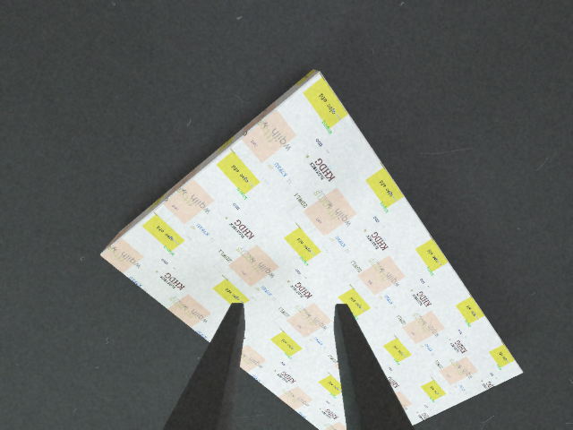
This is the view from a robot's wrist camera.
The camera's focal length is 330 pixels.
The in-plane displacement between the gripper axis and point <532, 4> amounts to 12.1 centimetres right and 12.3 centimetres up.
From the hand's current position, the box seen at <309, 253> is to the right.
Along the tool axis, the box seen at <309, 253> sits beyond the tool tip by 5.0 centimetres.
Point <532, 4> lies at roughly 16.5 centimetres from the camera.
